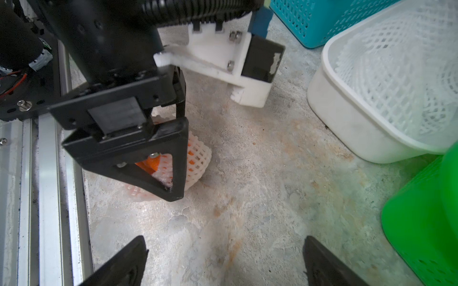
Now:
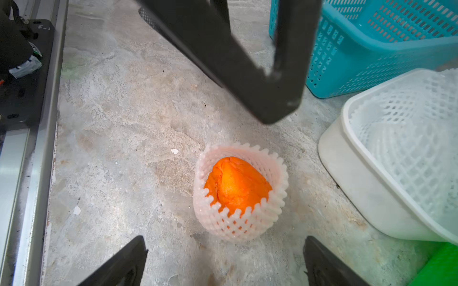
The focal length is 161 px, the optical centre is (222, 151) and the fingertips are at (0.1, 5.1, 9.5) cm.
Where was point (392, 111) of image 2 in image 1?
[375, 44]
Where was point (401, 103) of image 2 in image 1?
[385, 35]
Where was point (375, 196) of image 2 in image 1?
[356, 126]
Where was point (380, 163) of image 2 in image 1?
[358, 94]
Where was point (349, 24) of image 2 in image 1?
out of view
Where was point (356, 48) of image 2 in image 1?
out of view
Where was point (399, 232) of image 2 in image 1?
[381, 157]
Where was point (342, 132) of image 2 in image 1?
[323, 72]
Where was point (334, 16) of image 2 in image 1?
out of view
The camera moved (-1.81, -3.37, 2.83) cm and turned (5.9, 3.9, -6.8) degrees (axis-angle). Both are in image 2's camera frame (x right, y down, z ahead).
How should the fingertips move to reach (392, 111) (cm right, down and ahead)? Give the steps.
Match in image 1: (375, 44)
Lens distortion: small
Without the rotation = (375, 44) rotated by (-5.9, -3.9, 6.8) degrees = (357, 88)
Disparity in x = 357 - 392 = -35 px
Pixels from centre = 357 - 222 = 135 px
Depth = (focal length * move right - pixels from centre * move ahead) / disparity = (161 * (-1.81) - 135 * 2.83) / (-35) = (-291.41 - 382.05) / (-35) = -673.46 / (-35) = 19.2 cm
Right of the camera ≈ 20.4 cm
Down from the camera ≈ -4.5 cm
Offset = (right, down, depth) - fingertips = (20.4, -4.5, 19.2) - (0.1, 5.1, 9.5) = (20.3, -9.6, 9.7) cm
Would the fingertips close on that exact spot? no
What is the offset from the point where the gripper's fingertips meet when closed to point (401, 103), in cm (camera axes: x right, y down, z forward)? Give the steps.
Match in image 1: (385, 35)
Lens distortion: small
Without the rotation = (385, 35) rotated by (-5.9, -3.9, 6.8) degrees = (366, 81)
Disparity in x = 366 - 401 = -35 px
Pixels from centre = 366 - 222 = 144 px
Depth = (focal length * move right - pixels from centre * move ahead) / disparity = (161 * (-1.81) - 144 * 2.83) / (-35) = (-291.41 - 407.52) / (-35) = -698.93 / (-35) = 20.0 cm
Right of the camera ≈ 22.4 cm
Down from the camera ≈ -5.6 cm
Offset = (right, down, depth) - fingertips = (22.4, -5.6, 20.0) - (0.1, 5.1, 9.5) = (22.3, -10.7, 10.5) cm
Would the fingertips close on that exact spot? no
